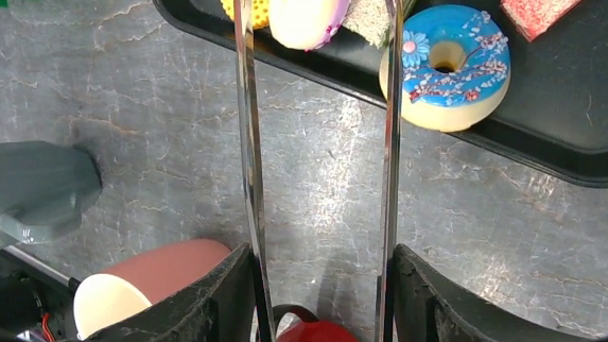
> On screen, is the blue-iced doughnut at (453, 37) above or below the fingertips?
above
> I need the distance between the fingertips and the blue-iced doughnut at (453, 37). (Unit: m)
0.143 m
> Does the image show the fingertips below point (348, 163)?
yes
